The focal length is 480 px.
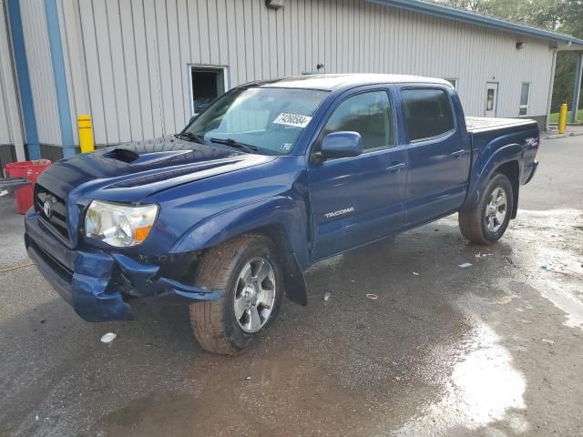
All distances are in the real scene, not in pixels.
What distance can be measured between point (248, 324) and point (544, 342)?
2142 millimetres

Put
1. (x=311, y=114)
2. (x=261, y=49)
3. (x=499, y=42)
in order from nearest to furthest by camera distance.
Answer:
(x=311, y=114) < (x=261, y=49) < (x=499, y=42)

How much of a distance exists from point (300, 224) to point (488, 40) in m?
16.6

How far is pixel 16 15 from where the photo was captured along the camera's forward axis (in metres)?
8.91

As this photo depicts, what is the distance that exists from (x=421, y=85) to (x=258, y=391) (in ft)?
10.6

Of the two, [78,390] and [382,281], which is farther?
[382,281]

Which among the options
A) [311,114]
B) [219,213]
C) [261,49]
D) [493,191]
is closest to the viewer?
[219,213]

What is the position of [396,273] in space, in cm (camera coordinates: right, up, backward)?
(106, -56, -485)

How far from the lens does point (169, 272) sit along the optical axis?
112 inches

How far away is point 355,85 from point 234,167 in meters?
1.43

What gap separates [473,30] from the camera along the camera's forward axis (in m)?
16.3

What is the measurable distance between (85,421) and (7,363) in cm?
96

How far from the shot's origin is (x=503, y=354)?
3305 millimetres

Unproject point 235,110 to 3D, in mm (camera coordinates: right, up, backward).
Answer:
(-495, 953, -4230)

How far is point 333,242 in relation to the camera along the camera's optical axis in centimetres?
377

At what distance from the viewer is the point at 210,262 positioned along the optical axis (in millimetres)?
2992

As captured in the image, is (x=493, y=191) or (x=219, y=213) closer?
(x=219, y=213)

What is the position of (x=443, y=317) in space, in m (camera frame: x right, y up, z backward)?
(1.23, -0.80, -3.87)

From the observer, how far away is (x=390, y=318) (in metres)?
3.87

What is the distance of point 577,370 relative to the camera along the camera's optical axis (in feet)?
10.2

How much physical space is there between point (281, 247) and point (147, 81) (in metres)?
6.40

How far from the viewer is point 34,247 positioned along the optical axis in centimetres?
346
